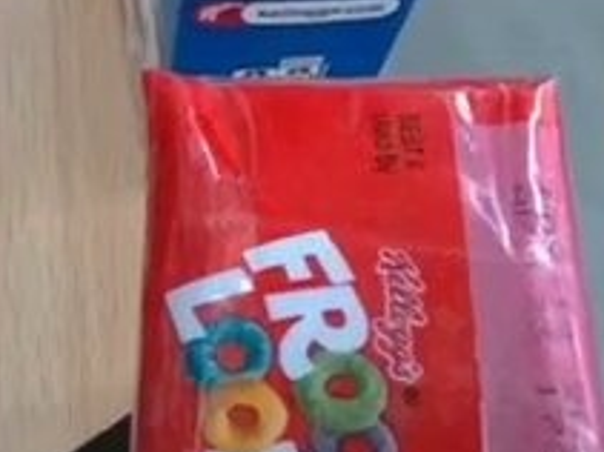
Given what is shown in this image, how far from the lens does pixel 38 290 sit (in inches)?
8.21

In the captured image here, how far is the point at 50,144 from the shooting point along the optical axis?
8.85 inches

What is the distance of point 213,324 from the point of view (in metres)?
0.09

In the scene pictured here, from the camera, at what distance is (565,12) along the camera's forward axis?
5.102 feet

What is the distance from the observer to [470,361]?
87 millimetres

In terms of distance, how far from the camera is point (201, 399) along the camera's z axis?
0.08m

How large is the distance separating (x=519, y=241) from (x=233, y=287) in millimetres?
29

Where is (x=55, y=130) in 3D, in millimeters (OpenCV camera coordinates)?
(-59, -23, 227)

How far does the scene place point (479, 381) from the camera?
0.283 ft

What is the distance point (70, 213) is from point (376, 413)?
14.8 centimetres

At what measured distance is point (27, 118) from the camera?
22.6 centimetres

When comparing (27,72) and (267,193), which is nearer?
(267,193)

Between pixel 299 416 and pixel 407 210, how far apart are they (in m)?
0.02

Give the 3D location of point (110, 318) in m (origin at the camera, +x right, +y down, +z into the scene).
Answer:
(-0.043, 0.021, 0.208)

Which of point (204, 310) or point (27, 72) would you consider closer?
point (204, 310)

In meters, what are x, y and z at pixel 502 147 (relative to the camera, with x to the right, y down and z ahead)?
(0.021, -0.008, 0.098)

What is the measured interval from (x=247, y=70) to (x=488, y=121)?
3.33 inches

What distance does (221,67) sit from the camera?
0.571 ft

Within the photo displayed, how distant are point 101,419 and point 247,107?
12.1 cm
